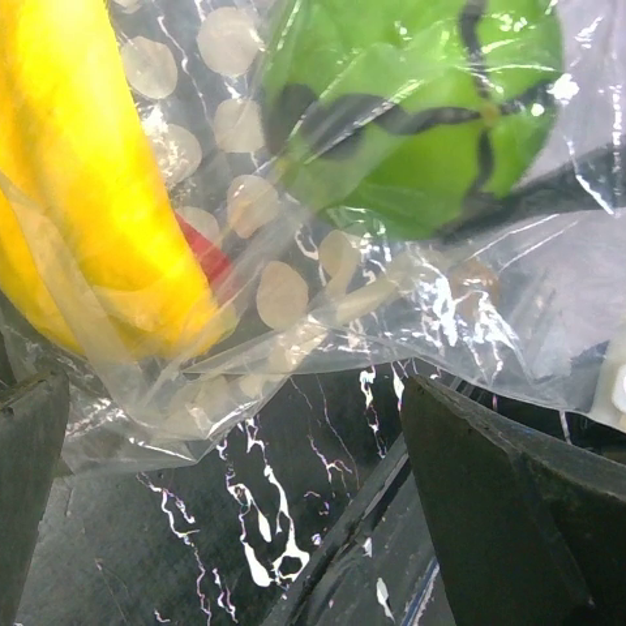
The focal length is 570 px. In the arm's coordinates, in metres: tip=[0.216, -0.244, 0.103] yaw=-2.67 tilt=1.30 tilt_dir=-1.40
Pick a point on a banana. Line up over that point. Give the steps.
Banana: at (77, 234)
Where the gripper would land: (57, 415)
Gap right in the picture ≈ -0.030 m, after correcting for the viewing angle (in raw pixels, the point is right of the landing spot)
Gap up in the picture ≈ 0.045 m
Picture right, in the arm's axes = (cos(yaw), sin(yaw)) = (cos(-2.67), sin(-2.67)) = (-0.891, -0.454)
Picture up, in the arm's axes = (-sin(yaw), cos(yaw)) = (0.454, -0.891)
Move = gap right · picture right + gap up · picture up = -0.030 · (-0.891, -0.454) + 0.045 · (0.454, -0.891) = (0.047, -0.026) m
Goal = tip + move = (0.216, -0.244) + (0.047, -0.026) = (0.263, -0.270) m
Distance to move = √(0.047² + (-0.026)²) = 0.054 m
Lined up before moving (within 0.02 m)? 0.054 ≥ 0.02, so no
